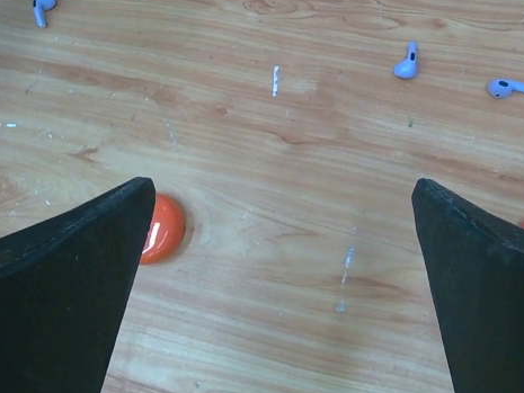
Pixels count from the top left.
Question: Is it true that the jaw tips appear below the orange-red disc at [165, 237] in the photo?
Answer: no

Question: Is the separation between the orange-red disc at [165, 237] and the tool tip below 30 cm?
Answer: yes

